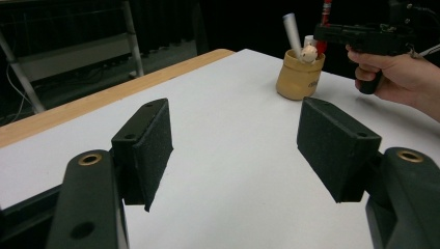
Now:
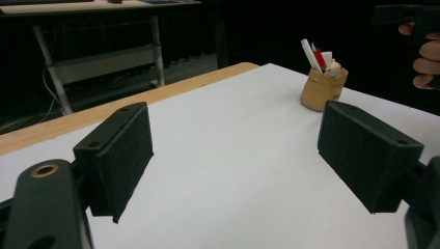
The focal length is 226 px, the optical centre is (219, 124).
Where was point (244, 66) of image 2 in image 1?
[219, 53]
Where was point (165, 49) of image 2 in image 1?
[141, 37]
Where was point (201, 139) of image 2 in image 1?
hidden
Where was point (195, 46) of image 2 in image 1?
[174, 32]
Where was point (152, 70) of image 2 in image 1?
[129, 60]
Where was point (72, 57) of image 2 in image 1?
[39, 51]
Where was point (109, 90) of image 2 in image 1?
[85, 85]
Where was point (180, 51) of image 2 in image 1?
[158, 38]
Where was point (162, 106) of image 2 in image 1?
[125, 104]
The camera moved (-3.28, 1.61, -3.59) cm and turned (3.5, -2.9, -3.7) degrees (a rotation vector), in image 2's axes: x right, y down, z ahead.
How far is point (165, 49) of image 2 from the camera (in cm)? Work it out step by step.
Same point in image 1: (141, 37)
Lens distortion: small
Without the rotation = (141, 37) rotated by (-3.5, 2.9, 3.7) degrees = (160, 49)
Shift in x = 160 - 165 = -5 px, too small to triangulate
Depth by eye ≈ 243.8 cm
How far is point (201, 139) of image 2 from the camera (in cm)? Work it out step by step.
Same point in image 1: hidden, so can't triangulate
Depth by eye ≈ 37.9 cm
